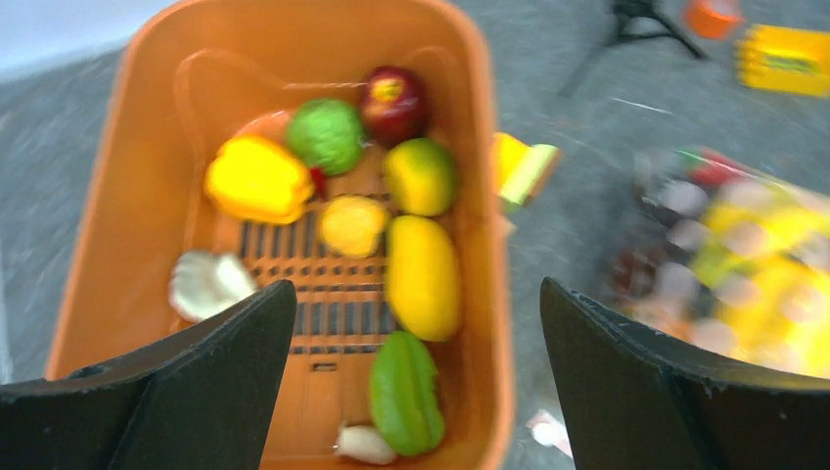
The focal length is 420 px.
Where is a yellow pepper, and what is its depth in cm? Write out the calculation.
Location: (257, 178)
Edge pixels: (244, 218), (276, 144)
Size in the image = sqrt((276 - 244)^2 + (218 - 144)^2) = 81 px
Actual size ≈ 7.6 cm
Depth = focal length * actual size / size in the image = 420 * 7.6 / 81 = 39.4 cm
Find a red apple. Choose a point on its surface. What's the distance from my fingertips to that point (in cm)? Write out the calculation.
Where the fingertips would meet: pixel (416, 289), depth ≈ 14.9 cm
Red apple: pixel (392, 97), depth ≈ 37.2 cm
Forward = object depth - fingertip depth = 37.2 - 14.9 = 22.3 cm
Right of the fingertips ≈ -2.3 cm
Down from the fingertips ≈ -14.1 cm
Straight-line distance = sqrt(forward^2 + right^2 + down^2) = sqrt(22.3^2 + (-2.3)^2 + (-14.1)^2) = 26.5 cm
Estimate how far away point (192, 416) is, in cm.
8.1
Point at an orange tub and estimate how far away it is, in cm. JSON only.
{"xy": [229, 59], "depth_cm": 38.2}
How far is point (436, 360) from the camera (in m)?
0.37
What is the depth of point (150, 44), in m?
0.33
